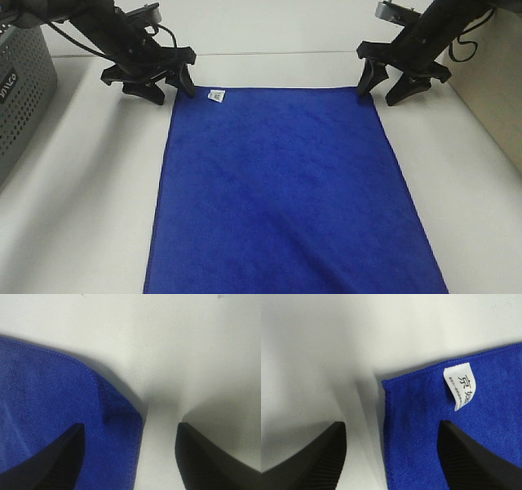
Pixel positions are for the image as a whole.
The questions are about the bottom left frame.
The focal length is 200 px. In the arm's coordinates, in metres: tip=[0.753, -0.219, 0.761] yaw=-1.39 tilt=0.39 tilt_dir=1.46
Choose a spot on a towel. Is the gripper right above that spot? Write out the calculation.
Towel: pixel (45, 408)
Where the gripper would land: (140, 425)
Offset right in the image ≈ -0.081 m
Offset up in the image ≈ 0.000 m
Image right, in the arm's axes = (cos(yaw), sin(yaw)) = (cos(-1.39), sin(-1.39)) = (0.180, -0.984)
Image up, in the arm's axes = (-sin(yaw), cos(yaw)) = (0.984, 0.180)
Move = offset right × image right + offset up × image up = -0.081 × (0.180, -0.984) + 0.000 × (0.984, 0.180) = (-0.015, 0.080) m
New position = tip + move = (0.753, -0.219) + (-0.015, 0.080) = (0.738, -0.139) m
Distance to move = √((-0.015)² + 0.080²) = 0.081 m
Lined up (within 0.02 m)? 0.081 ≥ 0.02, so no
